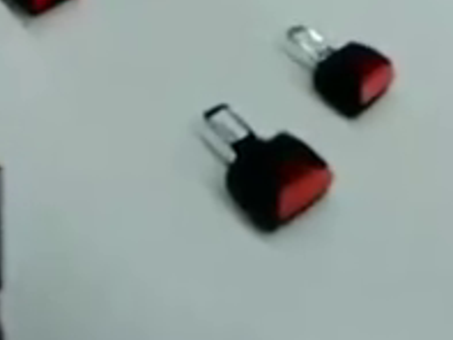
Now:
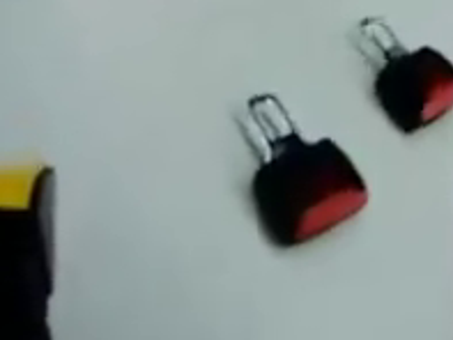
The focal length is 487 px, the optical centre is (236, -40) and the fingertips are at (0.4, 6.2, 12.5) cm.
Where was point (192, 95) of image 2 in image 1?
[147, 116]
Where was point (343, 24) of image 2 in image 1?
[273, 34]
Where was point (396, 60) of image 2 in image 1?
[327, 58]
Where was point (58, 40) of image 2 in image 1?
[17, 88]
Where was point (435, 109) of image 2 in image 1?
[372, 93]
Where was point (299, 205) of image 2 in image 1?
[272, 194]
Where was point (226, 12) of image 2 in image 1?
[165, 42]
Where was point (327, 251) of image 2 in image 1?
[305, 230]
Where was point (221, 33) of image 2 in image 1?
[165, 60]
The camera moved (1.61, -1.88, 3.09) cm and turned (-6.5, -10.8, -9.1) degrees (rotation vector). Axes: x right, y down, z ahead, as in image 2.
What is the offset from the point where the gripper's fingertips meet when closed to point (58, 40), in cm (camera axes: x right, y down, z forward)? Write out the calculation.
Same point in image 1: (17, 88)
Lens distortion: too large to triangulate
Estimated depth ≈ 28.6 cm
Right of the camera ≈ -11.1 cm
Down from the camera ≈ 5.0 cm
From the fingertips = (right, down, depth) - fingertips = (-11.1, 5.0, 28.6) - (0.4, 6.2, 12.5) = (-11.5, -1.2, 16.1) cm
Between the fingers? no
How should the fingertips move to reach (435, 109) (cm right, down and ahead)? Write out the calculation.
Same point in image 1: (372, 93)
Lens distortion: too large to triangulate
Estimated depth ≈ 27.4 cm
Right of the camera ≈ 12.3 cm
Down from the camera ≈ 9.2 cm
From the fingertips = (right, down, depth) - fingertips = (12.3, 9.2, 27.4) - (0.4, 6.2, 12.5) = (11.9, 3.0, 14.9) cm
Between the fingers? no
